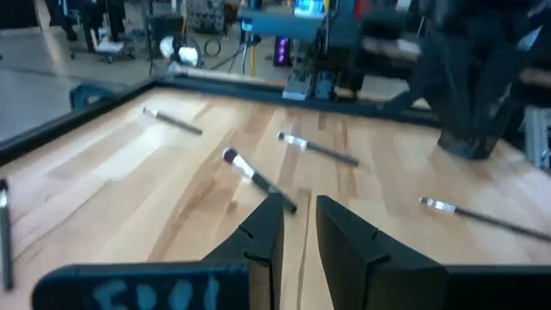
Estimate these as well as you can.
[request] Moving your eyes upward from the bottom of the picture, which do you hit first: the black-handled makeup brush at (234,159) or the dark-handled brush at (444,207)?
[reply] The dark-handled brush.
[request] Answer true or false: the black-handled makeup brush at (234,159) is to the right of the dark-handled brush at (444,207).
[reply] False.
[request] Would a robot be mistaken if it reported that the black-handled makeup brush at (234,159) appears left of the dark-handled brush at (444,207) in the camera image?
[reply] No.
